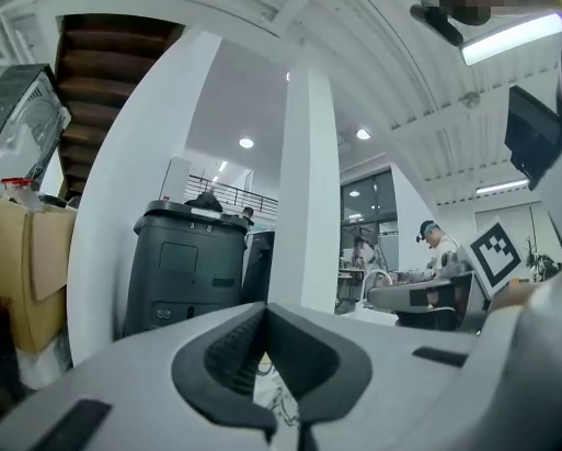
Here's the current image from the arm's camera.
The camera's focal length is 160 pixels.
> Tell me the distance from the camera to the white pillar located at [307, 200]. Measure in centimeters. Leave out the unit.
67
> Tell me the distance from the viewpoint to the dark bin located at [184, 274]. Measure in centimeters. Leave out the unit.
62
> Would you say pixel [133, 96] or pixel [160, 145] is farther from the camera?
pixel [160, 145]
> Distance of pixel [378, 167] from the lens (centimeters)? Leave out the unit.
589
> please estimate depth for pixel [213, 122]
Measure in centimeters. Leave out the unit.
446
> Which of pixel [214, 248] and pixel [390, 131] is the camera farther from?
pixel [390, 131]
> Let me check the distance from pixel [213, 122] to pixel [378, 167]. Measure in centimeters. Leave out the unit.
619
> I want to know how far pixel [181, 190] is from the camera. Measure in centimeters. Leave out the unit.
168
